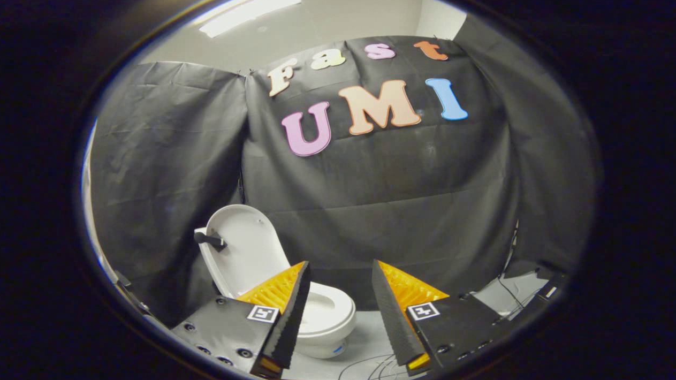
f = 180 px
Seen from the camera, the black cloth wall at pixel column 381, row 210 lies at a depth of 80 cm.
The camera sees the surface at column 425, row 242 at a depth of 74 cm.
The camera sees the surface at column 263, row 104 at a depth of 100 cm.
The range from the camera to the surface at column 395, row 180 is 77 cm.
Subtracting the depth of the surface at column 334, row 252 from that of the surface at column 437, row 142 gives -19 cm.
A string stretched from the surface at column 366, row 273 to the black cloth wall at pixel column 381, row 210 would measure 41 cm.
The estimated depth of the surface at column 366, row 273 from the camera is 83 cm.
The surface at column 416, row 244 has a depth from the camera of 76 cm.
